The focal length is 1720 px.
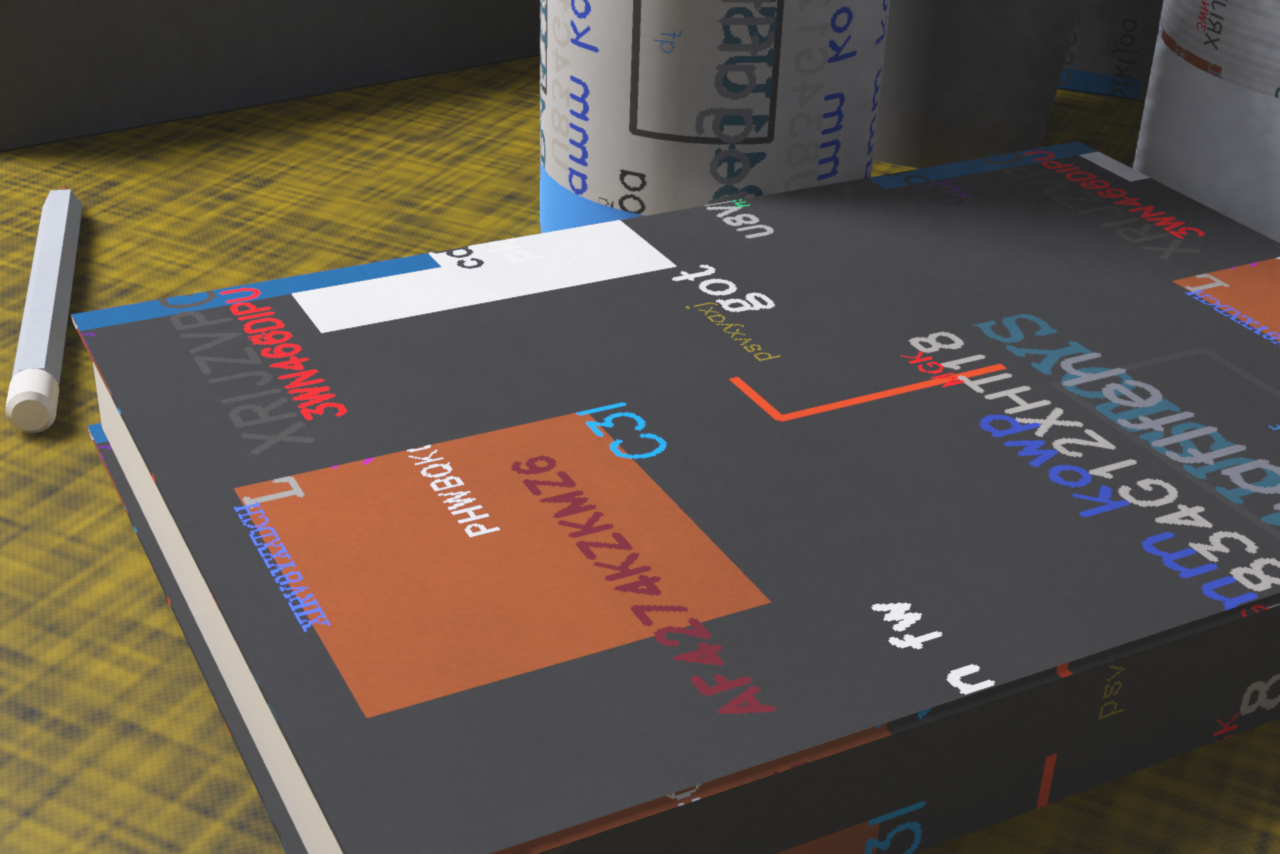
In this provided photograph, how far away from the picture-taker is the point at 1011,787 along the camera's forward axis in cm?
20.3

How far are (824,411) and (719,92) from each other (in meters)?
0.085

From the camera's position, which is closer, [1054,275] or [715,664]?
[715,664]

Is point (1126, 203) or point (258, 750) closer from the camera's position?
point (258, 750)

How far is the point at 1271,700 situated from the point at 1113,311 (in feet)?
0.263

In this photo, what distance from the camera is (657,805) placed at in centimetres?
17.7

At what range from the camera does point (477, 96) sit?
42.3 cm

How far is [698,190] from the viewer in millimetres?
319

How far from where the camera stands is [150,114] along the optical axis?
396 millimetres

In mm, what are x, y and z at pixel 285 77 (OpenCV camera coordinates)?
(-85, -84, 412)

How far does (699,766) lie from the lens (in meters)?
0.181

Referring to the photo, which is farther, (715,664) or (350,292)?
(350,292)

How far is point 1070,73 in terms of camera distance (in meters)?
0.439

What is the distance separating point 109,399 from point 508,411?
6.5 cm

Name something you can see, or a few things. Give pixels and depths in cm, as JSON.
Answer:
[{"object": "pencil", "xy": [45, 316], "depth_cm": 29.6}]

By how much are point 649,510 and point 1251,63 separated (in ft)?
0.548

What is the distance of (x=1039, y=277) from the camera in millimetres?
291

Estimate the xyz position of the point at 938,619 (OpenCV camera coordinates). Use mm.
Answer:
(36, 23, 205)
